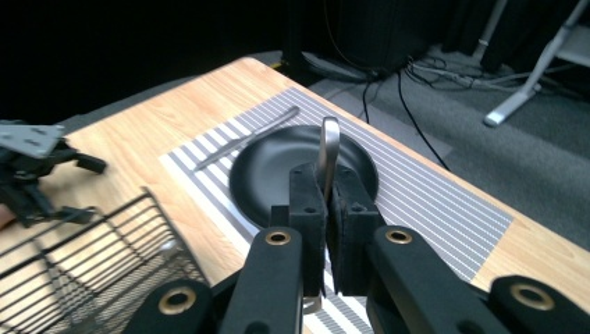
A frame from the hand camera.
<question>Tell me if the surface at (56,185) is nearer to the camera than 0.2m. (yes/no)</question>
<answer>no</answer>
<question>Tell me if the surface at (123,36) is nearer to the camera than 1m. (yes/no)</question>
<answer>no</answer>
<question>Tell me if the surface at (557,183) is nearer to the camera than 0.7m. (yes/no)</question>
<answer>no</answer>
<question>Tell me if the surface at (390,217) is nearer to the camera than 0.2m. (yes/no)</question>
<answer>no</answer>
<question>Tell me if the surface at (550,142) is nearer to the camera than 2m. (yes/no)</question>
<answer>yes</answer>
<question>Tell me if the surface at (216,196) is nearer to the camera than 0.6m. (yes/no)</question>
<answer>yes</answer>
